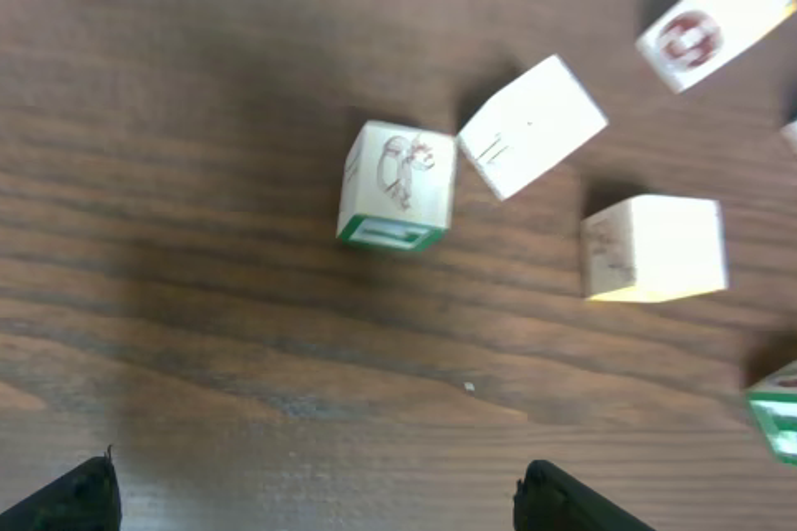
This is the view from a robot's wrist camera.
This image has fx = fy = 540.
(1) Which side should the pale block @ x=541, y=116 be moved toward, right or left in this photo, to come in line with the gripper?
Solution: left
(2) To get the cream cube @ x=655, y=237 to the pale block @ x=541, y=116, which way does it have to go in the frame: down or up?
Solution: up
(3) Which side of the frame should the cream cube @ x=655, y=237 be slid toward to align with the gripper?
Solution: left
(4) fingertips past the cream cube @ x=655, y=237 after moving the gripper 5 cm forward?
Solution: No
